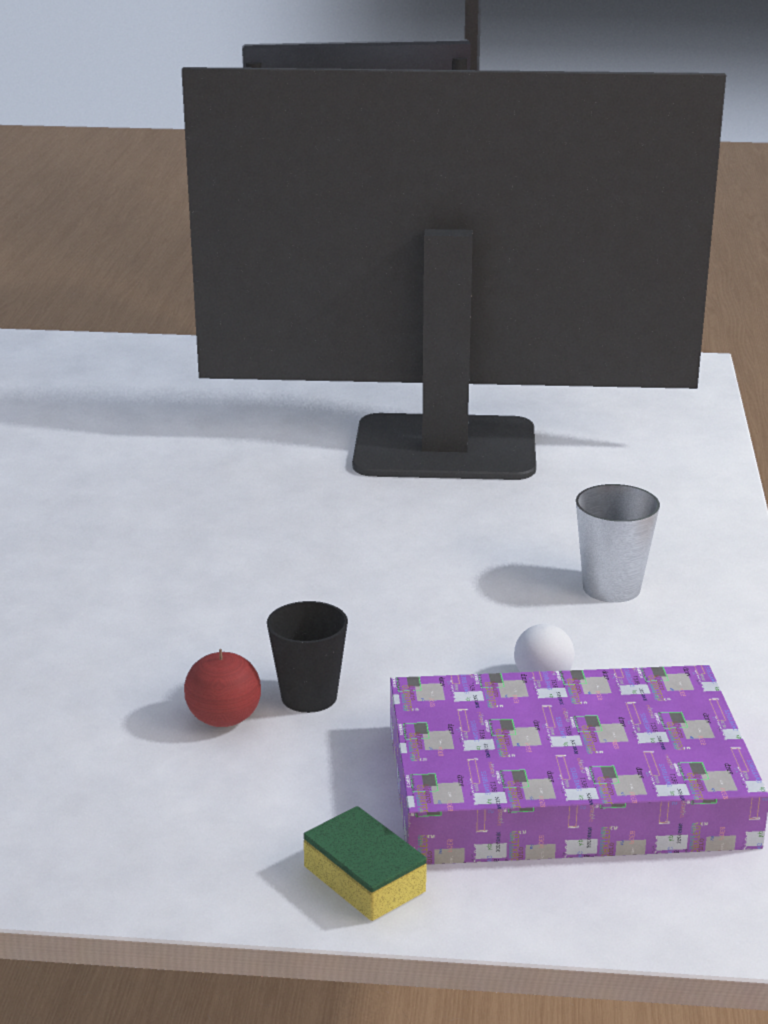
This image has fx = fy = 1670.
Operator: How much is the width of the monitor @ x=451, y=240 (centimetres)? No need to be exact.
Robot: 60
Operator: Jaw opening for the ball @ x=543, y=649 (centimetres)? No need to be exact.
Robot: 5
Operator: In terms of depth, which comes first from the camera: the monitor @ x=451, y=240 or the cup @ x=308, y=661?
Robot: cup
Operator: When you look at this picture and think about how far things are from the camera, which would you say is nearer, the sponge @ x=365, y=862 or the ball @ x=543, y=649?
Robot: sponge
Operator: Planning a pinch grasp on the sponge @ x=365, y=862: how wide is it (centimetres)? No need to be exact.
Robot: 7
